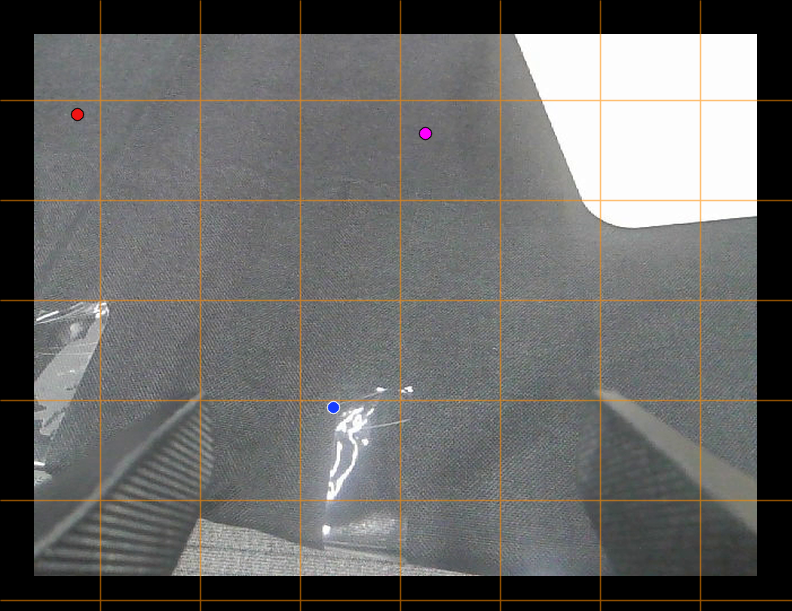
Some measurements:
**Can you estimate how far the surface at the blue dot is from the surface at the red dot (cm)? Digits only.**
34.6

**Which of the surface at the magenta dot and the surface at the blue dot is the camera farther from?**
surface at the magenta dot

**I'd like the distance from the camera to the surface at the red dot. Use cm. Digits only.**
48.2

